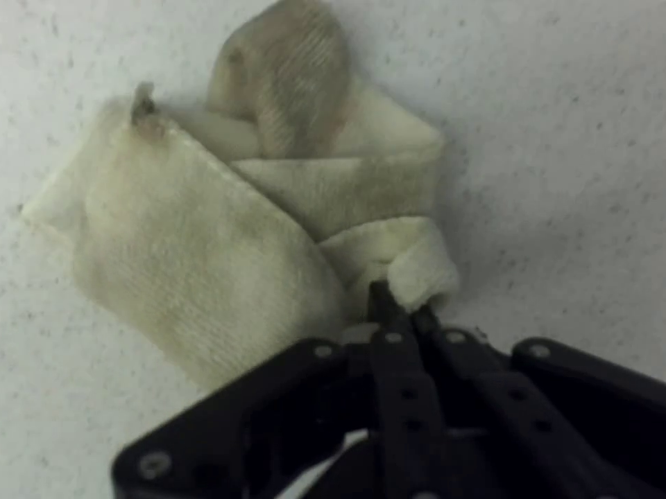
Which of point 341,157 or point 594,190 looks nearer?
point 341,157

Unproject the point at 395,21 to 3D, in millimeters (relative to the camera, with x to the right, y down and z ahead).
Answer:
(25, -92, 207)

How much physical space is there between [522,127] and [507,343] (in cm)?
10.2

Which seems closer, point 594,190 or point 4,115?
point 4,115

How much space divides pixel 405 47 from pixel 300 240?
0.097 m

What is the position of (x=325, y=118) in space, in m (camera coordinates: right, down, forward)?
(-0.003, -0.049, 0.189)

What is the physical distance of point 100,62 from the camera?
18.6 cm

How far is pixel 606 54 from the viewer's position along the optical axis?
230 mm

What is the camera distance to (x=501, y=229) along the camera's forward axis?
0.783 ft

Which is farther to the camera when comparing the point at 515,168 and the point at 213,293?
the point at 515,168

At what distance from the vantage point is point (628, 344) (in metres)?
0.271

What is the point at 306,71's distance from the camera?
18.2cm

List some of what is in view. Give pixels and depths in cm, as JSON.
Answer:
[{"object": "cloth", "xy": [219, 250], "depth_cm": 17.3}]

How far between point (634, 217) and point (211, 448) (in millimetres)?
237

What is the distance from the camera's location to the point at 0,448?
0.694 ft

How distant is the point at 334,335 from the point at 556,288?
0.446 feet

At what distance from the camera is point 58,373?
209 millimetres

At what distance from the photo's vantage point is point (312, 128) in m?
0.186
